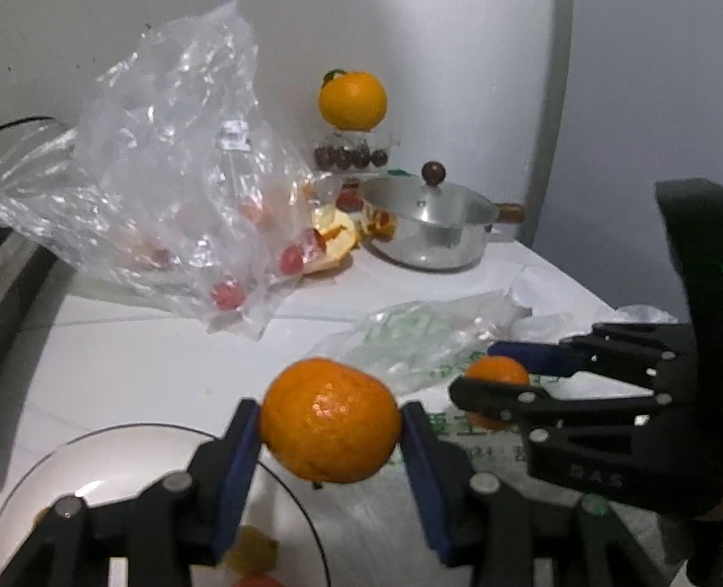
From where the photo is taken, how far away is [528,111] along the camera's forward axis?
0.758 metres

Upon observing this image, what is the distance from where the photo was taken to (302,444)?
0.321 ft

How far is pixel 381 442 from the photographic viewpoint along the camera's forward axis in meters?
0.104

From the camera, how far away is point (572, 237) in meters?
0.586

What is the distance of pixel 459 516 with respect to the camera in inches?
2.76

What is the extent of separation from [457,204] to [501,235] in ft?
0.417

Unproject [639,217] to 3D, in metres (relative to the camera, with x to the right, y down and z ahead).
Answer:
(0.434, -0.123, 0.464)

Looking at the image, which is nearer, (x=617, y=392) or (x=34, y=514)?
(x=34, y=514)

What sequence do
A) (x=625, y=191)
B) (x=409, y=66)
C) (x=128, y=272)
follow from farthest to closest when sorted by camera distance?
1. (x=409, y=66)
2. (x=625, y=191)
3. (x=128, y=272)

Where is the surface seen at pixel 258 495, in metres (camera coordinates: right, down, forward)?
(-0.048, 0.097, 0.160)

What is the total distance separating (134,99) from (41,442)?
25.2 centimetres

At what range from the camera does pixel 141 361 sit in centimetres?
25.6

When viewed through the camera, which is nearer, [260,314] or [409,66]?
[260,314]

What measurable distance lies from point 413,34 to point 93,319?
65.6 cm

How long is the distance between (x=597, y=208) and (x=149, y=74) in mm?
627

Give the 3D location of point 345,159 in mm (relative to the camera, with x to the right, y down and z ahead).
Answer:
(-20, -192, 520)

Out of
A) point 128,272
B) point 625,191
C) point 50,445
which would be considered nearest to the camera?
point 50,445

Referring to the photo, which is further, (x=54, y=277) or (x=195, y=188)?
(x=54, y=277)

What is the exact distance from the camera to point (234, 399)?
240 millimetres

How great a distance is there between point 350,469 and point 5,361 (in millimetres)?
335

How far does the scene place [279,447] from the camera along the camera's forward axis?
0.102 metres

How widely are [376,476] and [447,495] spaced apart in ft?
0.457

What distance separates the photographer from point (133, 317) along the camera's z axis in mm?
299
